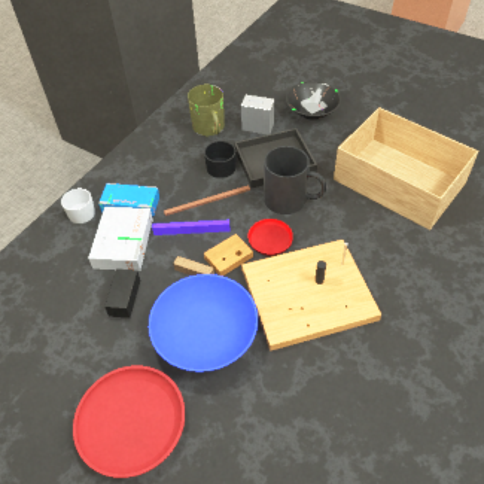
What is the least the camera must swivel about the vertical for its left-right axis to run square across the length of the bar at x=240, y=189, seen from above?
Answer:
71 degrees
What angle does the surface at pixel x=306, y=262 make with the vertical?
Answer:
90 degrees
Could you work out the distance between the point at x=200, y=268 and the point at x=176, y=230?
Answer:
4.2 inches
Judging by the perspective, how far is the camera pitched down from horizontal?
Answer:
52 degrees
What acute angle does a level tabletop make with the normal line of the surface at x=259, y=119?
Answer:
0 degrees
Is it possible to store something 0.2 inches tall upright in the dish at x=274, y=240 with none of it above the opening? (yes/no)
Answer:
yes
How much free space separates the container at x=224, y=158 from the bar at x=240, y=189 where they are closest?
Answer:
1.7 inches
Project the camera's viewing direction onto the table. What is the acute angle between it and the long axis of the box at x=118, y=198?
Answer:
80 degrees
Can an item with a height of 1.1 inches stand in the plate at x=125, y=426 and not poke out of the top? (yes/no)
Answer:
no
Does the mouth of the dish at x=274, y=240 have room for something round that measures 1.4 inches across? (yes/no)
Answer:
yes
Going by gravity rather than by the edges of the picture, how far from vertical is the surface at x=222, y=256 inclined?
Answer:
90 degrees
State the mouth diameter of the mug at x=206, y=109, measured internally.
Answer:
2.8 inches
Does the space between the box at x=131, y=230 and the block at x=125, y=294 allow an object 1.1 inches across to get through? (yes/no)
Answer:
no
